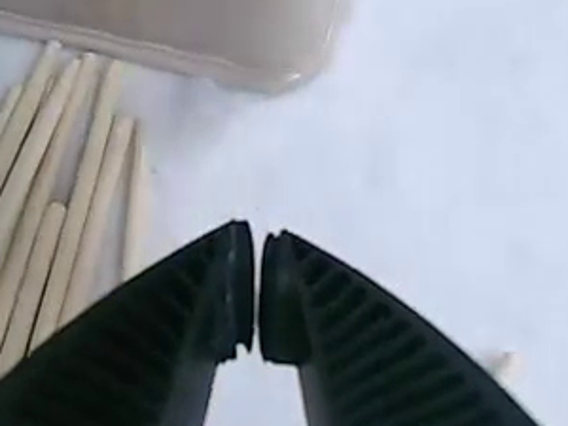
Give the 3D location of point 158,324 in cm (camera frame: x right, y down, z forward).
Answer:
(-1.6, 1.4, 11.2)

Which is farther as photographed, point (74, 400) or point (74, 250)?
point (74, 250)

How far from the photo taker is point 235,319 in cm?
12.7

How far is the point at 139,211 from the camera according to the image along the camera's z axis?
0.217 metres

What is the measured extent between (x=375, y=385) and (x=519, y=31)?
158 mm

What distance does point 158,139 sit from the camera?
22.5cm

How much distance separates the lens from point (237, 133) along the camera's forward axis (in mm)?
225

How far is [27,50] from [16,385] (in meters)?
0.154

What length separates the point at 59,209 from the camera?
0.217 m

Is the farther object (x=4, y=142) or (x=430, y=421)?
(x=4, y=142)

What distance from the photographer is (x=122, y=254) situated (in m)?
0.216

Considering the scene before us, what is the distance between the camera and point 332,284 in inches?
4.83

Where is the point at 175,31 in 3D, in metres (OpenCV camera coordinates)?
(-0.028, -0.046, 0.216)

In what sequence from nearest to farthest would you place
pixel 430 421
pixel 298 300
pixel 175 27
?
pixel 430 421
pixel 298 300
pixel 175 27

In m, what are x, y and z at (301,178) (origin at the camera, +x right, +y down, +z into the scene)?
(0.005, -0.009, 0.220)

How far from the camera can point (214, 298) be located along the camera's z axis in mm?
118

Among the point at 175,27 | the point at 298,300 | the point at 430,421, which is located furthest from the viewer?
the point at 175,27

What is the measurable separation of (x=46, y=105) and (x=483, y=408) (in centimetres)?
16.5

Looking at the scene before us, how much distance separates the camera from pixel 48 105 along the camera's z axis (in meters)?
0.227

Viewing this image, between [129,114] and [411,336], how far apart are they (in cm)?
13.7

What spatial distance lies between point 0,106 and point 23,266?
1.79 inches

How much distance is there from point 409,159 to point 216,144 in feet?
0.167

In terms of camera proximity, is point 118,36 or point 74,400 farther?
point 118,36
